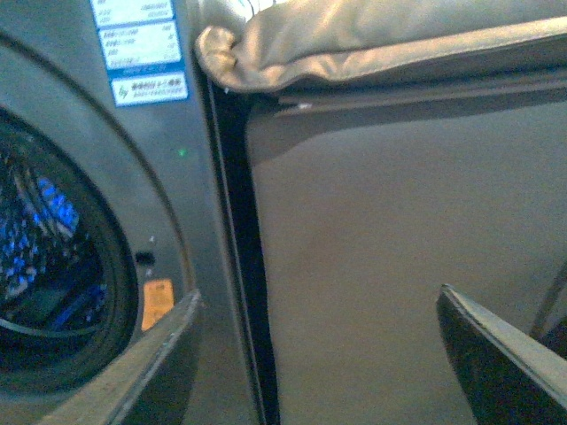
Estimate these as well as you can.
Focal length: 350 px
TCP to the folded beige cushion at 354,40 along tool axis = 25.1 centimetres
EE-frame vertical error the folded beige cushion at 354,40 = 5.1 centimetres up
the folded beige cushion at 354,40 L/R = right
